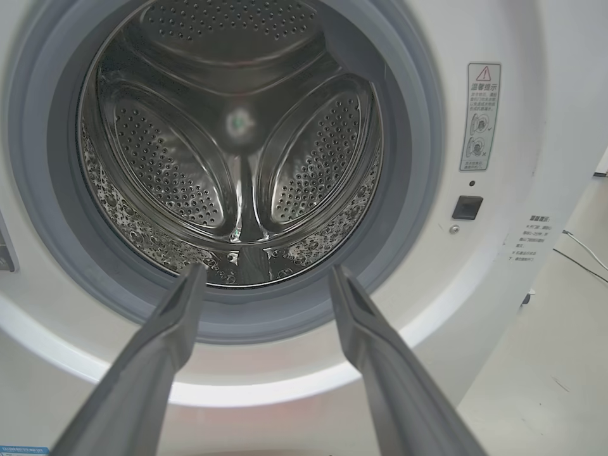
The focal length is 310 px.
[request] What distance is pixel column 502, row 139 from the camera at?
[reply] ~0.240m
[request] Please tell me the depth of pixel column 265, row 367 as seen from the camera.
[reply] ~0.314m
[request] How much extra depth does pixel column 331, row 377 have over pixel column 475, row 170?
[reply] ~0.068m
[request] depth of pixel column 232, row 431
[reply] ~0.352m
[request] Estimate the distance from the camera to pixel column 104, row 278.
[reply] ~0.248m
[request] Work out how far pixel column 391, row 192 is from the camera's viewpoint.
[reply] ~0.277m
